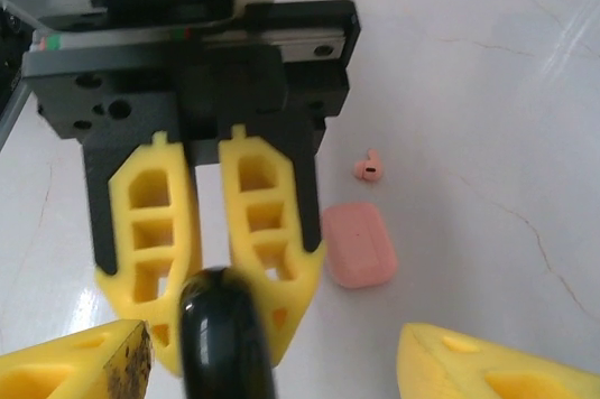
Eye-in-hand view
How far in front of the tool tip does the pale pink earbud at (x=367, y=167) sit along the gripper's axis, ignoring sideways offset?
roughly 23.5 centimetres
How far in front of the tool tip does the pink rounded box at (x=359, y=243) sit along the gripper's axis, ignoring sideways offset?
roughly 16.8 centimetres
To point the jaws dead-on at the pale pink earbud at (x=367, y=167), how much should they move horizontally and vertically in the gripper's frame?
right 7.2 centimetres / down 6.5 centimetres
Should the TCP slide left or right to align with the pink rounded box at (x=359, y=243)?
right
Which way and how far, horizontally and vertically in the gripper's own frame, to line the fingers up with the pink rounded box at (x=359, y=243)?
right 5.7 centimetres / down 8.8 centimetres
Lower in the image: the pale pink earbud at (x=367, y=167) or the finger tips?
the finger tips
